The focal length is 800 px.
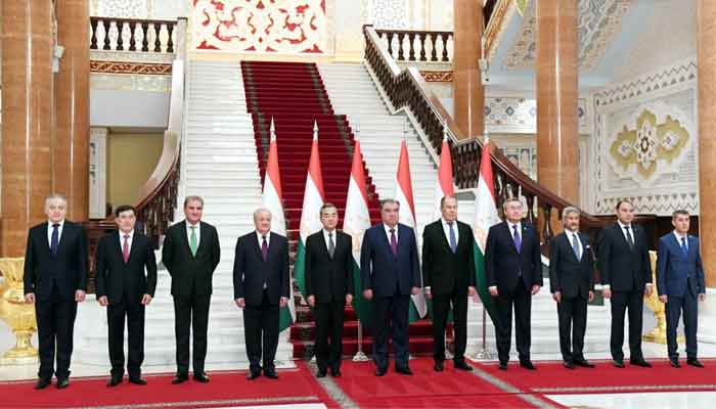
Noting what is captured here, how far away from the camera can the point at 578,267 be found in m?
5.74

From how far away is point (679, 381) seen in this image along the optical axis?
5.14 meters

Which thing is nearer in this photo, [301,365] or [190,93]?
[301,365]

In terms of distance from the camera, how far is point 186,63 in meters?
12.7

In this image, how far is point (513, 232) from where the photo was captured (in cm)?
573

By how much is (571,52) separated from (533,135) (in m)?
4.84

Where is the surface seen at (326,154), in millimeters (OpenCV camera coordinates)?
(-408, -648, 10484)

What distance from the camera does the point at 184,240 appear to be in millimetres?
5258

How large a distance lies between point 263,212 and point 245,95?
7.31 meters

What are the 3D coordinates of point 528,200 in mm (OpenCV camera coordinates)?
(1611, -34, 7590)

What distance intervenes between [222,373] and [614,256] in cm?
292

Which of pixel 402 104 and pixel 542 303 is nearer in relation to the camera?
pixel 542 303

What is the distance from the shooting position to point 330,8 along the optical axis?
17203mm

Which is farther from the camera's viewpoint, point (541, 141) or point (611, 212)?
point (611, 212)

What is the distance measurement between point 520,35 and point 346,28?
5484 millimetres

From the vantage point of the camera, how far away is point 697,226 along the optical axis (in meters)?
11.1

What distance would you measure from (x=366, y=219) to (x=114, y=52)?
910 cm

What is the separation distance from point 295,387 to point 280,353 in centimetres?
121

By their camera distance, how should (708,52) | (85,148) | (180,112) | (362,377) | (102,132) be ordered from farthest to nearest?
(102,132) > (85,148) > (180,112) > (708,52) > (362,377)

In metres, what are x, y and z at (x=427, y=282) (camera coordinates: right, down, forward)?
(0.49, 0.55, 5.66)

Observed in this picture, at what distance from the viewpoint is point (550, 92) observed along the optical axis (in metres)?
9.78

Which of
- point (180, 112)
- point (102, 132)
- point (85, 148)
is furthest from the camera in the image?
point (102, 132)

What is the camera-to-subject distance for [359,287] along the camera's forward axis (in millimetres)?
5949
